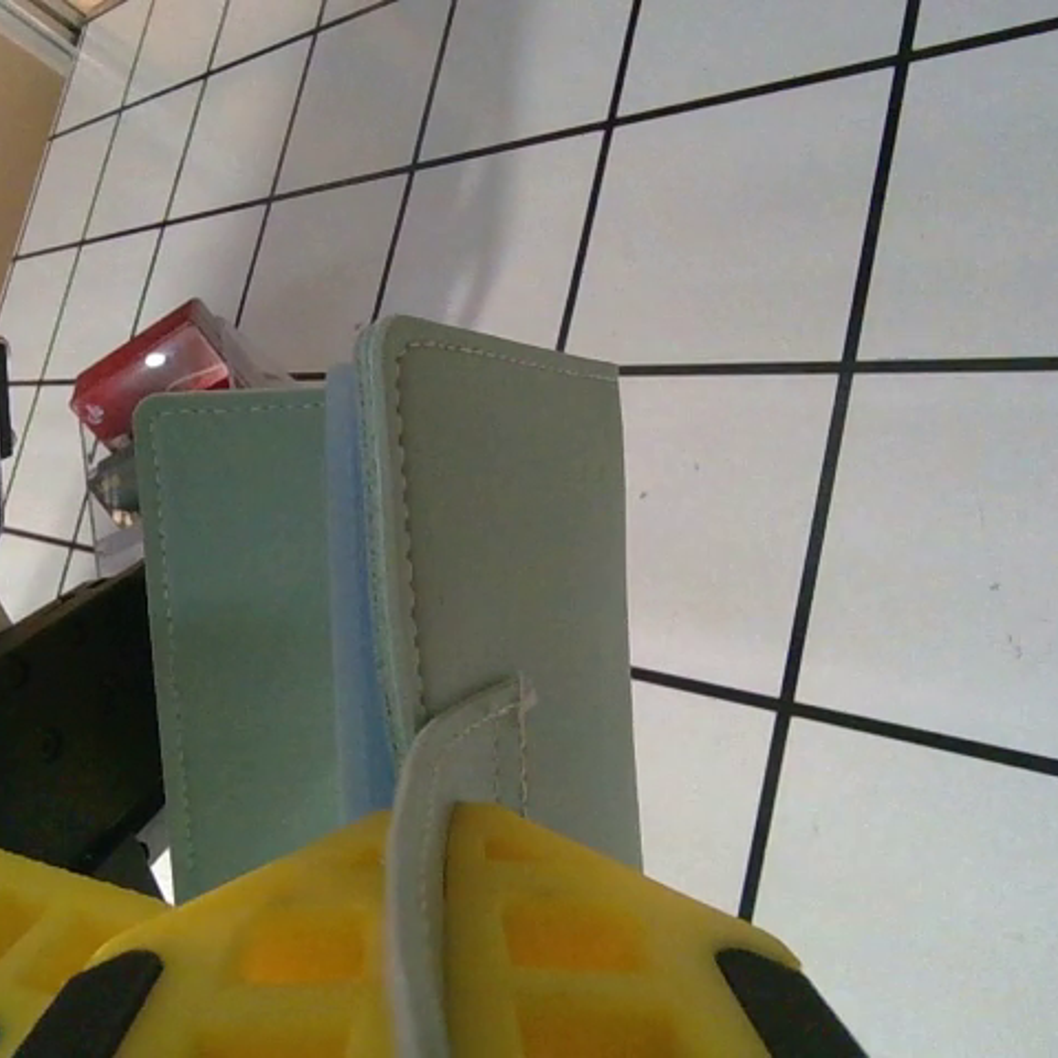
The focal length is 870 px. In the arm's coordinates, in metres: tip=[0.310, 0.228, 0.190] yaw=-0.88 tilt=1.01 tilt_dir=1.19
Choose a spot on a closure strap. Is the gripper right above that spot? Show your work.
Closure strap: at (466, 741)
Spot straight below the gripper: (849, 866)
Offset right in the picture ≈ 0.003 m
Offset up in the picture ≈ 0.013 m
Picture right, in the arm's axes = (cos(yaw), sin(yaw)) = (cos(-0.88), sin(-0.88)) = (0.637, -0.771)
Picture up, in the arm's axes = (-sin(yaw), cos(yaw)) = (0.771, 0.637)
Move = offset right × picture right + offset up × picture up = 0.003 × (0.637, -0.771) + 0.013 × (0.771, 0.637) = (0.012, 0.006) m
Target = tip + move = (0.310, 0.228) + (0.012, 0.006) = (0.322, 0.234) m
Length of the move = √(0.012² + 0.006²) = 0.013 m
Lined up (within 0.02 m)? 0.013 < 0.02, so yes
